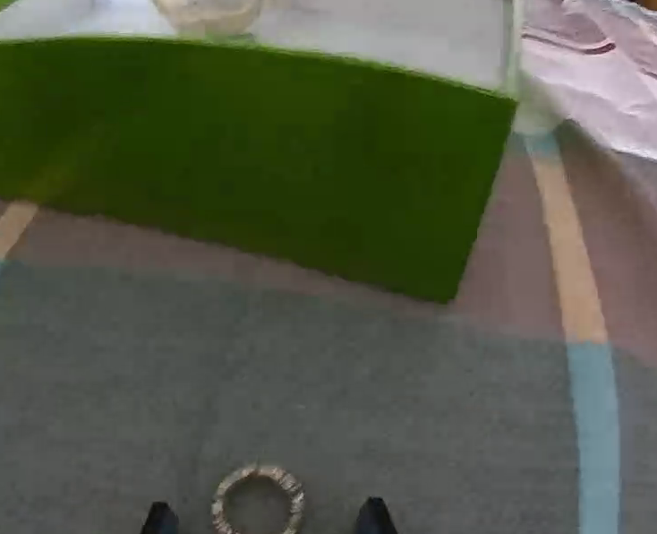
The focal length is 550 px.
lens-to-point at (89, 507) distance (cm) = 11.8
the point at (233, 258) / the point at (89, 507) distance (cm) = 9.0
distance camera to the point at (233, 258) (cm) = 17.8
the point at (329, 279) camera range (cm) = 17.4
depth at the point at (55, 293) (cm) = 16.4
camera depth of the point at (433, 206) (cm) = 14.3
